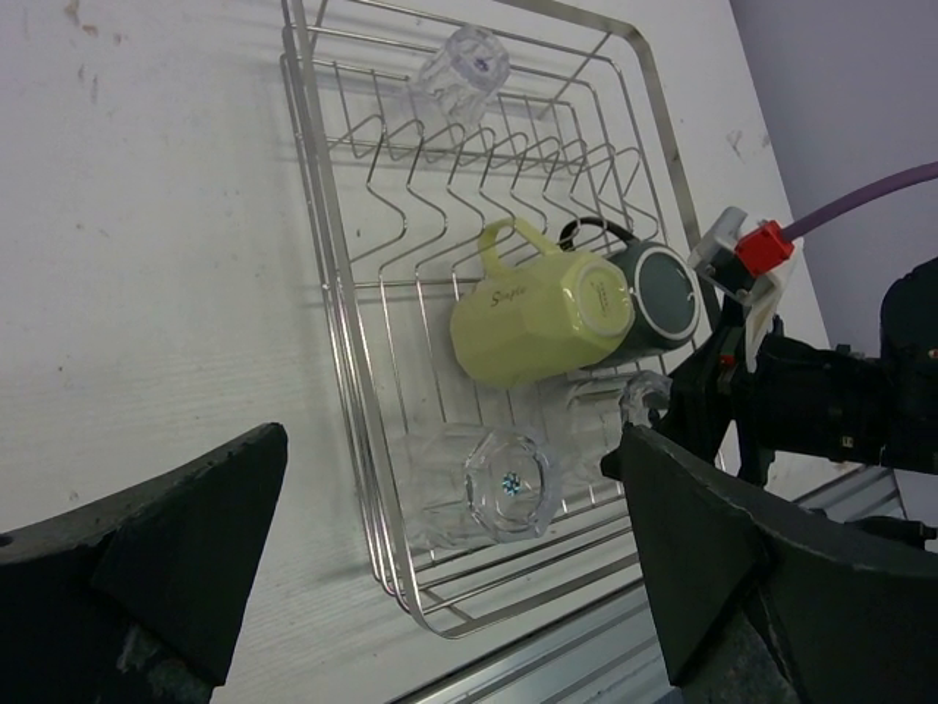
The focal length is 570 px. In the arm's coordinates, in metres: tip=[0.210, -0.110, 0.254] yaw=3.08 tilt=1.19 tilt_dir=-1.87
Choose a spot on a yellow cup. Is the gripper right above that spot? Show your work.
Yellow cup: pixel (543, 319)
Where the gripper would land: (251, 489)
Gap right in the image ≈ 0.132 m
Gap up in the image ≈ 0.099 m
Image right, in the arm's axes = (cos(yaw), sin(yaw)) = (cos(3.08), sin(3.08)) = (-0.998, 0.062)
Image up, in the arm's axes = (-sin(yaw), cos(yaw)) = (-0.062, -0.998)
Move = gap right · image right + gap up · image up = 0.132 · (-0.998, 0.062) + 0.099 · (-0.062, -0.998) = (-0.138, -0.091) m
New position = tip + move = (0.210, -0.110) + (-0.138, -0.091) = (0.072, -0.201) m
Length of the move = √((-0.138)² + (-0.091)²) = 0.165 m
Lined up (within 0.02 m)? 0.165 ≥ 0.02, so no
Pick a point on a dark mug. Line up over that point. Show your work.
Dark mug: pixel (663, 282)
Where the gripper would land: (251, 489)
Gap right in the image ≈ 0.248 m
Gap up in the image ≈ 0.152 m
Image right, in the arm's axes = (cos(yaw), sin(yaw)) = (cos(3.08), sin(3.08)) = (-0.998, 0.062)
Image up, in the arm's axes = (-sin(yaw), cos(yaw)) = (-0.062, -0.998)
Move = gap right · image right + gap up · image up = 0.248 · (-0.998, 0.062) + 0.152 · (-0.062, -0.998) = (-0.257, -0.136) m
New position = tip + move = (0.210, -0.110) + (-0.257, -0.136) = (-0.047, -0.246) m
Length of the move = √((-0.257)² + (-0.136)²) = 0.291 m
Already lined up (within 0.02 m)? 0.291 ≥ 0.02, so no
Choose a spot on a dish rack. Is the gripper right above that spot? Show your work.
Dish rack: pixel (402, 197)
Where the gripper would land: (251, 489)
Gap right in the image ≈ 0.088 m
Gap up in the image ≈ 0.229 m
Image right, in the arm's axes = (cos(yaw), sin(yaw)) = (cos(3.08), sin(3.08)) = (-0.998, 0.062)
Image up, in the arm's axes = (-sin(yaw), cos(yaw)) = (-0.062, -0.998)
Move = gap right · image right + gap up · image up = 0.088 · (-0.998, 0.062) + 0.229 · (-0.062, -0.998) = (-0.102, -0.223) m
New position = tip + move = (0.210, -0.110) + (-0.102, -0.223) = (0.108, -0.333) m
Length of the move = √((-0.102)² + (-0.223)²) = 0.245 m
Lined up (within 0.02 m)? 0.245 ≥ 0.02, so no
